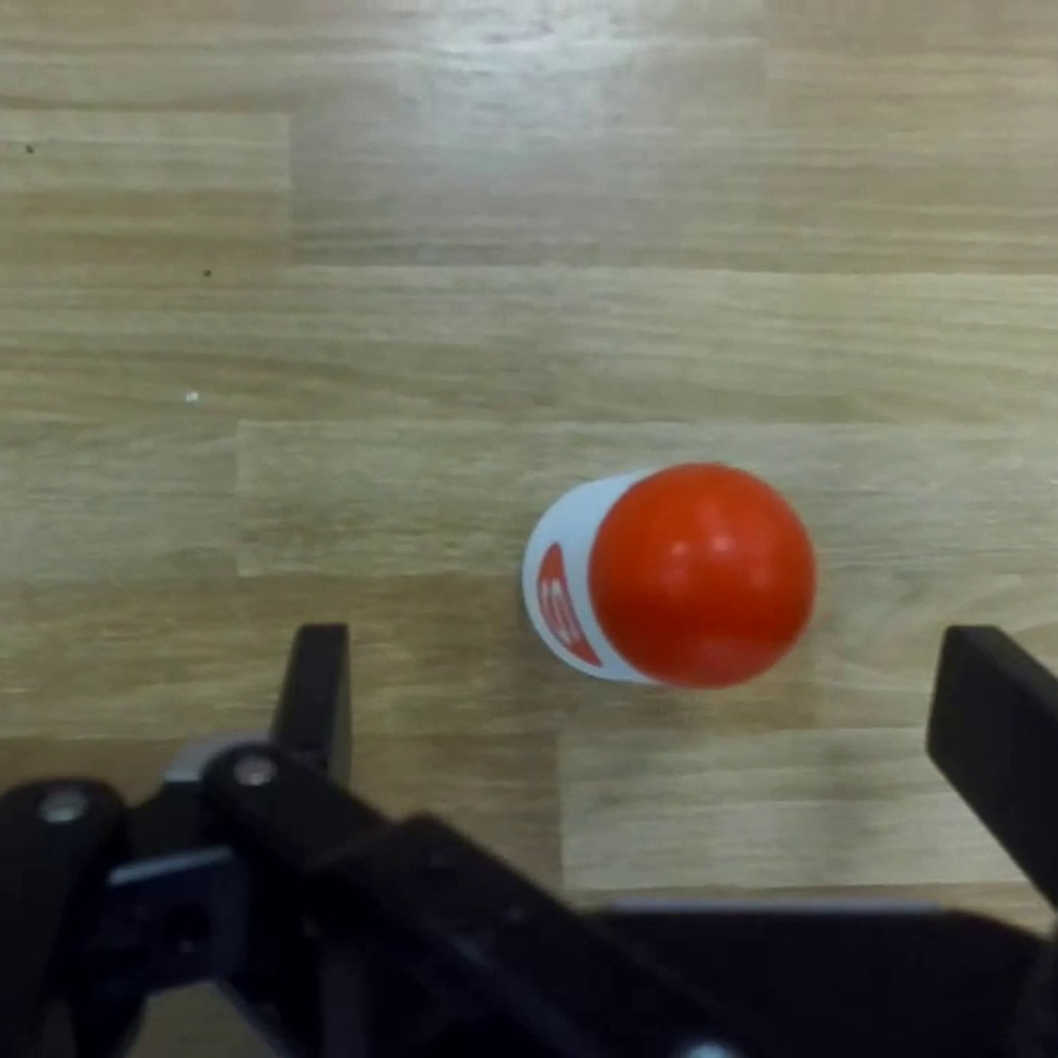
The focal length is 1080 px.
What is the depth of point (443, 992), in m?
0.08
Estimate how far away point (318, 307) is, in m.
0.19
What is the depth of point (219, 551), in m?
0.18
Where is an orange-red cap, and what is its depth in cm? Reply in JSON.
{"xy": [703, 563], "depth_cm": 12.6}
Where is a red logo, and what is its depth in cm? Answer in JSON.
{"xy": [553, 585], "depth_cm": 16.1}
